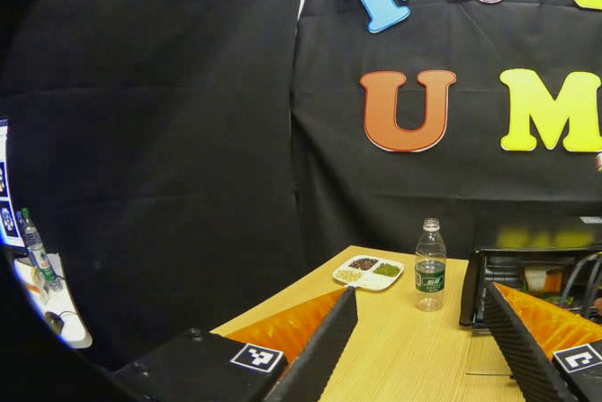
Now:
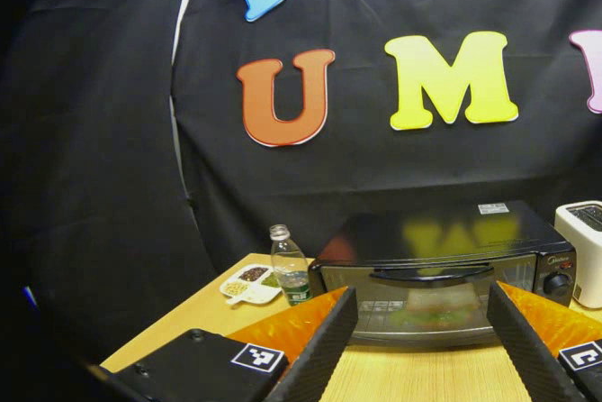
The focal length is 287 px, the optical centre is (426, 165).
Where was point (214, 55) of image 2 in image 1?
[334, 59]
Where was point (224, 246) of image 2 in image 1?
[323, 236]
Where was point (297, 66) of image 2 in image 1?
[420, 82]
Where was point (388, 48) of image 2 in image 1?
[503, 77]
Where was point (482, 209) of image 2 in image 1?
[584, 220]
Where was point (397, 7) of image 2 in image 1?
[510, 41]
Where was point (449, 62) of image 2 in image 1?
[553, 96]
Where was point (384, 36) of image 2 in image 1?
[499, 66]
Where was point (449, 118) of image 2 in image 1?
[550, 145]
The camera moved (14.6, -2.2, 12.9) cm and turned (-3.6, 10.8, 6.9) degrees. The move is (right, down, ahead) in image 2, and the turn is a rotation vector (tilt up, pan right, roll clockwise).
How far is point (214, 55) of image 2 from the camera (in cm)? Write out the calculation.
In image 1: (334, 59)
Lens distortion: too large to triangulate
Depth by eye ~ 67.5 cm
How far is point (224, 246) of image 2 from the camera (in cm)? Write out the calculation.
In image 1: (323, 236)
Lens distortion: too large to triangulate
Depth by eye ~ 74.4 cm
